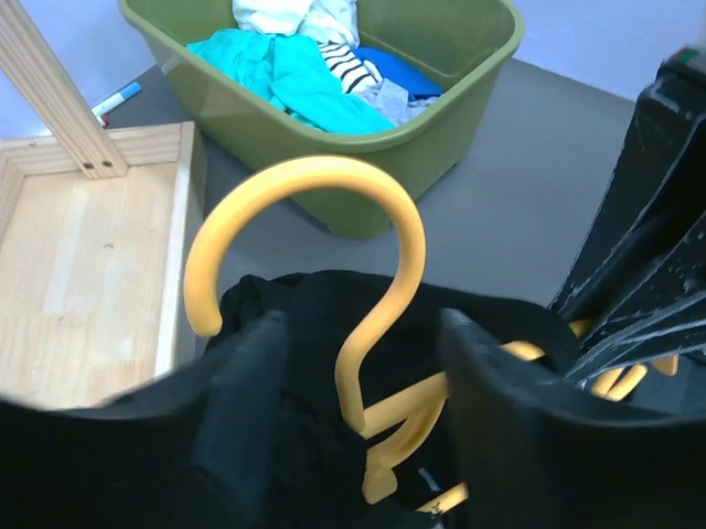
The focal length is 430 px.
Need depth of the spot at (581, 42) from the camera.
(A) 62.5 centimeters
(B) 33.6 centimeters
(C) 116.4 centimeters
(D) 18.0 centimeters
(A) 62.5 centimeters
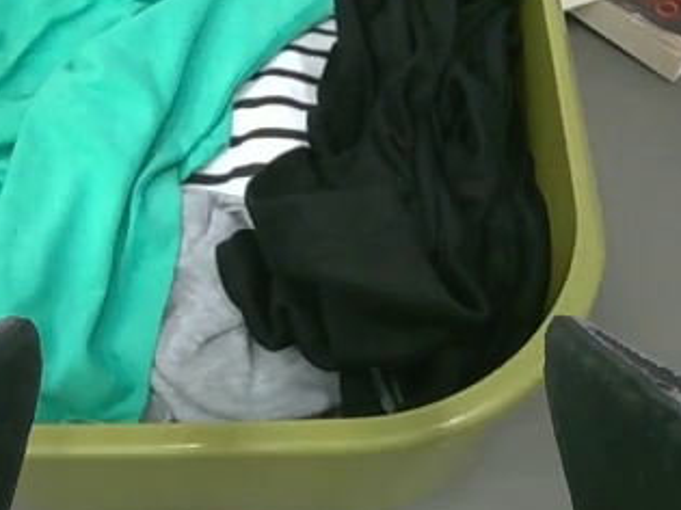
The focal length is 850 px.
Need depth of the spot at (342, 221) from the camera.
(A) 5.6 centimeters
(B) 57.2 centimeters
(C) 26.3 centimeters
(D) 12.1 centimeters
(C) 26.3 centimeters
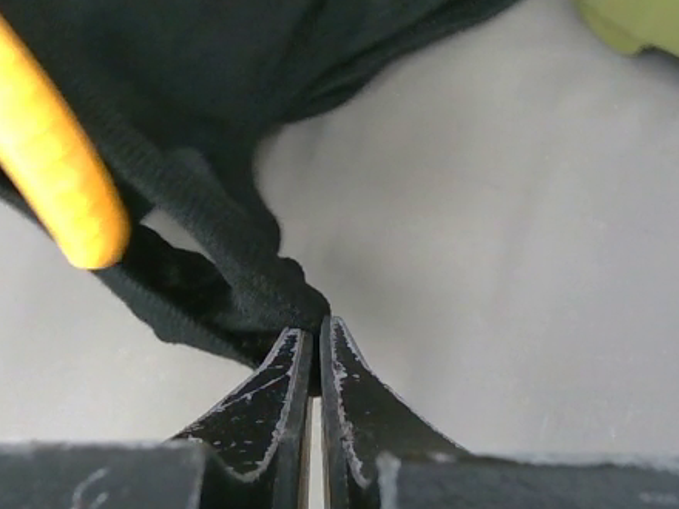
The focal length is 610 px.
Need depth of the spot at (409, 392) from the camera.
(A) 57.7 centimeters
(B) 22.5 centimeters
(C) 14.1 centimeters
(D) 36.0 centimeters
(B) 22.5 centimeters
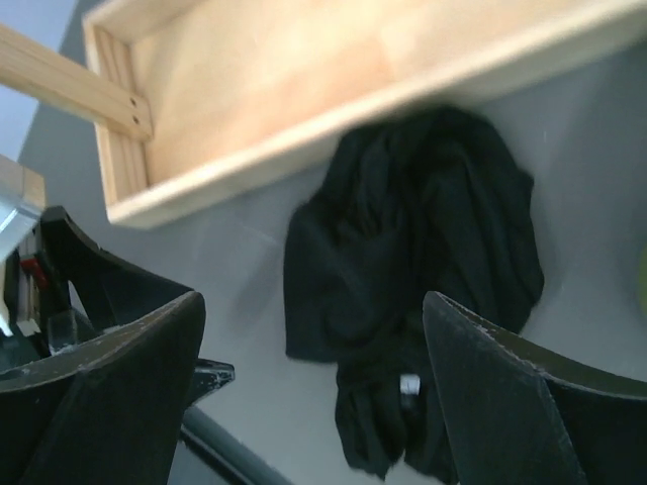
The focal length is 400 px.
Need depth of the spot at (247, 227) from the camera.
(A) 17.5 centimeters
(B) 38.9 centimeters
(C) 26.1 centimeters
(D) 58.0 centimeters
(B) 38.9 centimeters
